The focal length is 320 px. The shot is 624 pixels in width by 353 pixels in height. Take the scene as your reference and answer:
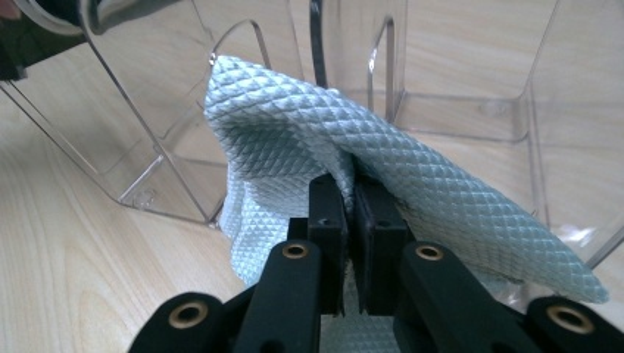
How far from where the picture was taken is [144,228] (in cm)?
19.3

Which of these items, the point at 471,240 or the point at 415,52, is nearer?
the point at 471,240

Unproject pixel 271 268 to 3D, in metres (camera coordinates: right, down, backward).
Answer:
(-0.008, 0.018, -0.063)

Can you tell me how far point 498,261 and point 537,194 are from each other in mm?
99

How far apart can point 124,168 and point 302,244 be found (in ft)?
0.71

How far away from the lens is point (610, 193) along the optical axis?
158 millimetres

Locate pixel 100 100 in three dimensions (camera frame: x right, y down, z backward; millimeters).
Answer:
(-211, -76, -317)

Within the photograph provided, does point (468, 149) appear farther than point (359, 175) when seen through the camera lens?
Yes

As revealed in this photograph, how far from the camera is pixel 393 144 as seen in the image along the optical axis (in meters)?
0.08

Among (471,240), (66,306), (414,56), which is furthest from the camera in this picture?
(414,56)

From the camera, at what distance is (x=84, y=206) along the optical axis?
21.6cm

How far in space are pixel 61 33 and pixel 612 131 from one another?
1.013 ft

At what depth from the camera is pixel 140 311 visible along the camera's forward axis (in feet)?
0.52

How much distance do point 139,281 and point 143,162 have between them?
0.10m

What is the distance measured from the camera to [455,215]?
0.288 ft

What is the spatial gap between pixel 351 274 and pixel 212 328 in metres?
0.04

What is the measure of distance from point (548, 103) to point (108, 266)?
0.29m

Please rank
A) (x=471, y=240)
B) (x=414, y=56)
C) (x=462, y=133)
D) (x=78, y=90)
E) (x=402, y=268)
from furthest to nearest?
(x=78, y=90), (x=414, y=56), (x=462, y=133), (x=471, y=240), (x=402, y=268)

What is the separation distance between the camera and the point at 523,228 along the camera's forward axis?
0.278ft

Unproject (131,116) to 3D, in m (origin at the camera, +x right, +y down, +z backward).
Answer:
(-0.162, -0.054, -0.287)

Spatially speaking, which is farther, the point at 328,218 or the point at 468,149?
the point at 468,149

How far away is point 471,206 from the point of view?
0.09 meters

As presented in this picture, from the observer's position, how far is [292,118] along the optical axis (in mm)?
84
